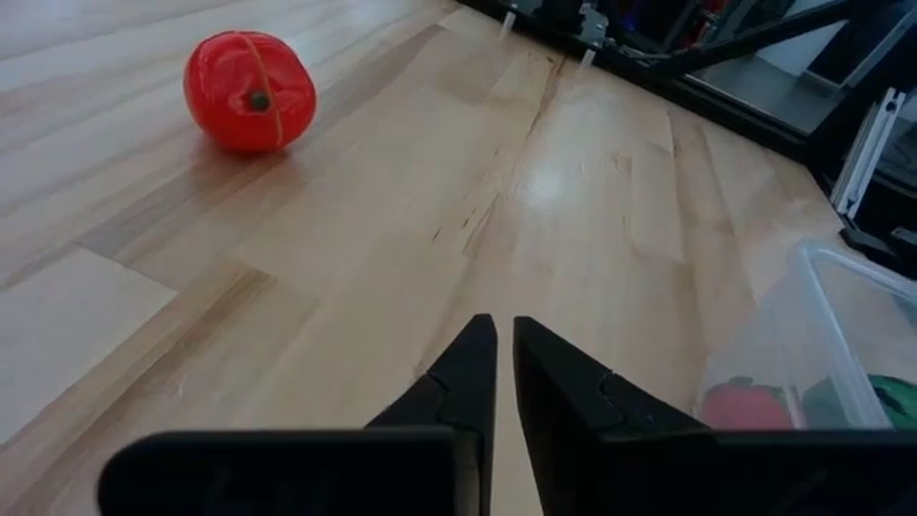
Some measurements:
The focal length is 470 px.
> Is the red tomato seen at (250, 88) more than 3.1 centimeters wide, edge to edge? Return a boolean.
true
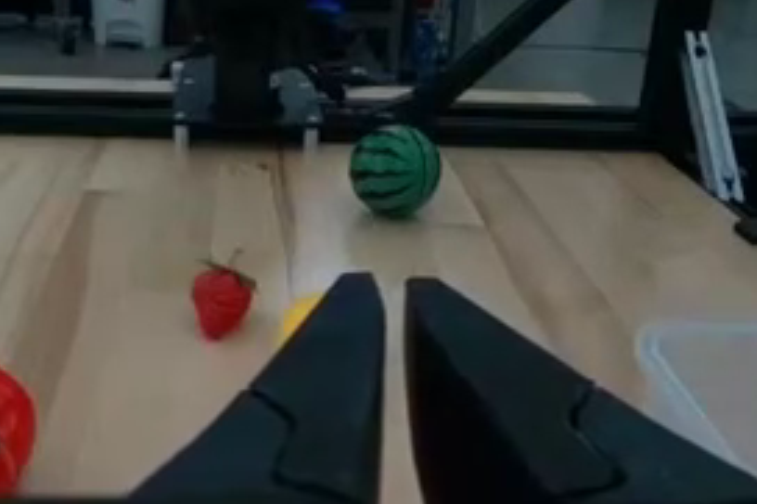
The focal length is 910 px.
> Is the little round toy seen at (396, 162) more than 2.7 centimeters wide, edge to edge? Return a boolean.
true
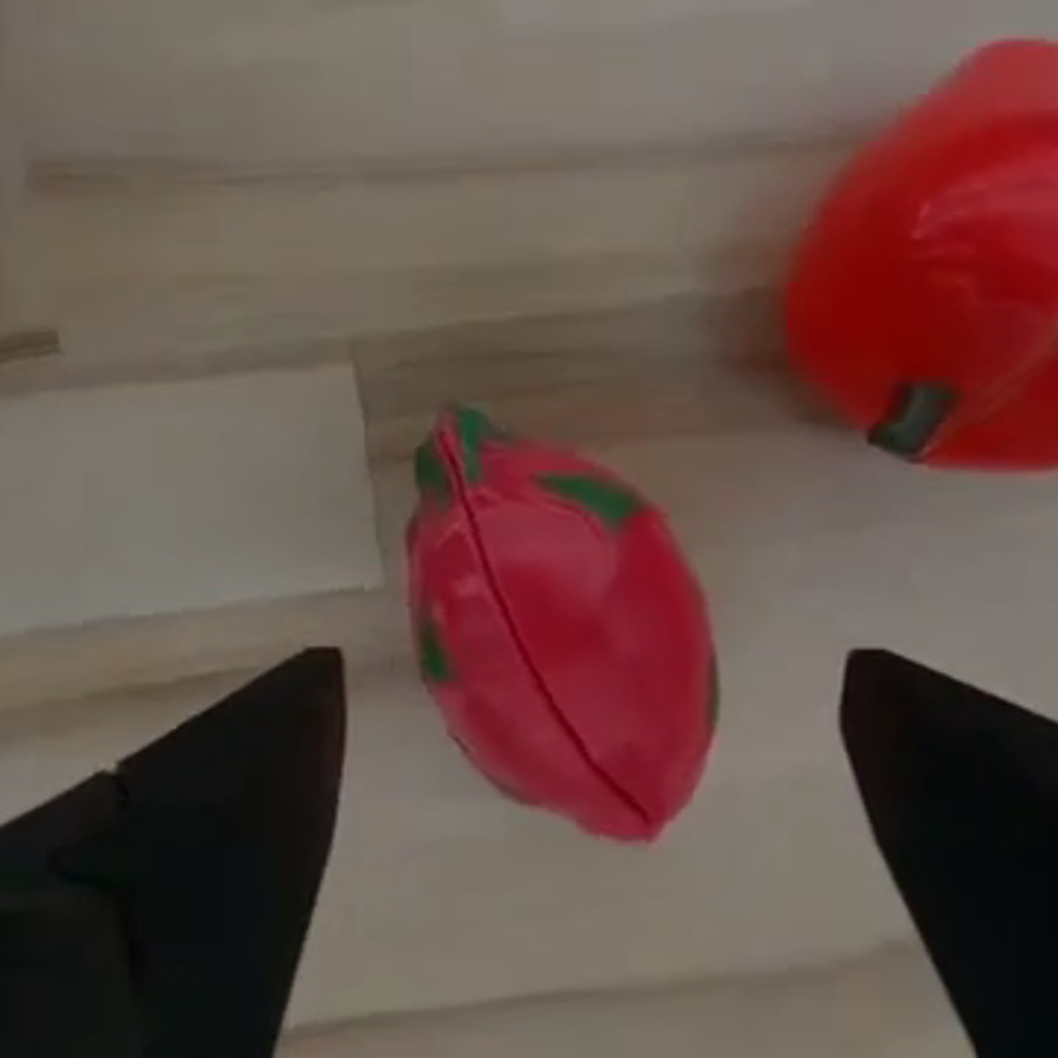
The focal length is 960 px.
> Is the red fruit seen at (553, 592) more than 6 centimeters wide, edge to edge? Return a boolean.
false
